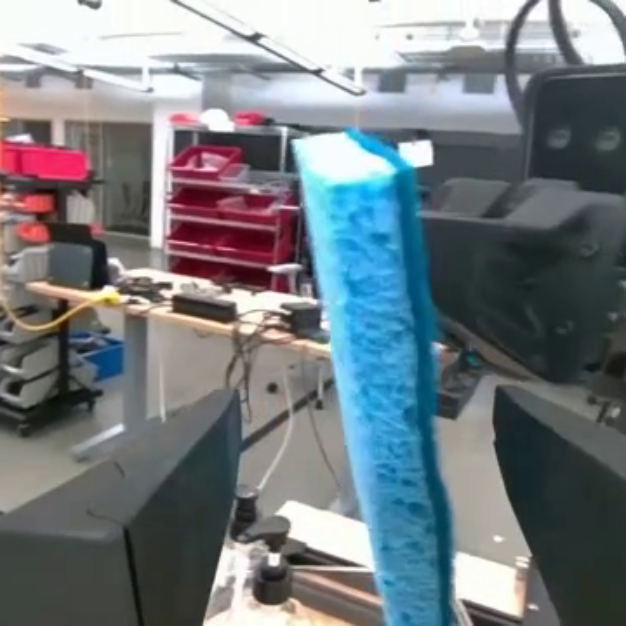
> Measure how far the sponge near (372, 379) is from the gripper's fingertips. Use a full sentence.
The sponge near (372, 379) lies roughly 20mm from the fingertips.
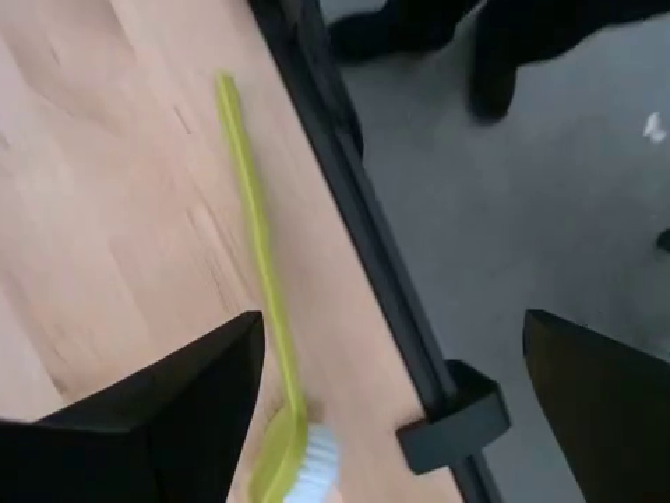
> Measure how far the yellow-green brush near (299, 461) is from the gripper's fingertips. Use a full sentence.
The yellow-green brush near (299, 461) lies roughly 111mm from the fingertips.
